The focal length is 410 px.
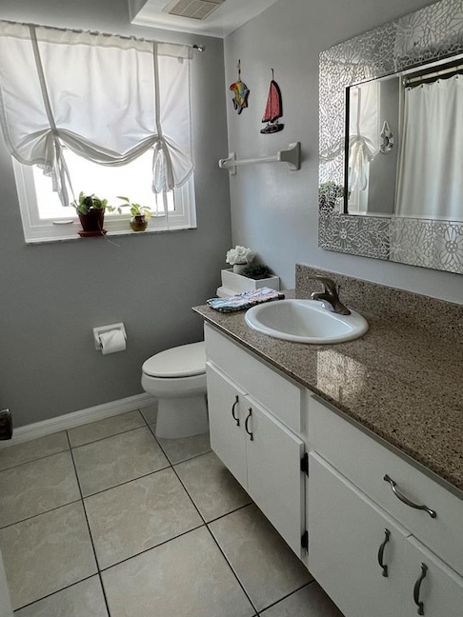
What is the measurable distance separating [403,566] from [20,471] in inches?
74.1

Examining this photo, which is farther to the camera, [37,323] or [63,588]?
[37,323]

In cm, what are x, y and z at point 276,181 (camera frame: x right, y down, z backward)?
(23, -66, -205)

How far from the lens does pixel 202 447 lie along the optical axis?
2.23m

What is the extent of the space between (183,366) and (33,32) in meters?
1.76

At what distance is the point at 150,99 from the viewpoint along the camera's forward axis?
2.17m

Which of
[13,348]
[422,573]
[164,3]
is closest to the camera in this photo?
[422,573]

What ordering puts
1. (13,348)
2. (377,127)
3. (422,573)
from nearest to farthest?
(422,573), (377,127), (13,348)

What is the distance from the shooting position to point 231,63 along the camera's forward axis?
2.25 m

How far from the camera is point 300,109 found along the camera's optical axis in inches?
70.2

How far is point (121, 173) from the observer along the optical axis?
230 centimetres

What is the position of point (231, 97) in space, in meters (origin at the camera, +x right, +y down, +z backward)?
(0.00, -1.25, -2.31)

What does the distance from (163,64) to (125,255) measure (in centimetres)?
108

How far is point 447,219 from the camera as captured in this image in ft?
4.11

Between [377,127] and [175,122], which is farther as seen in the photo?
[175,122]

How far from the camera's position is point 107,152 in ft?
6.93

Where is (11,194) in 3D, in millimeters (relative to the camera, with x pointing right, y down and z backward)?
(-1083, -568, -2021)

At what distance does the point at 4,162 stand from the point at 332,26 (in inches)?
63.6

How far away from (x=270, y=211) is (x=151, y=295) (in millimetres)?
890

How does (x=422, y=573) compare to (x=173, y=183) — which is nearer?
(x=422, y=573)

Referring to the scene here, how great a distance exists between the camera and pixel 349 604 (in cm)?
117

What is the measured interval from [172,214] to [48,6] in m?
1.17

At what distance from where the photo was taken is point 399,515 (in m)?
0.94
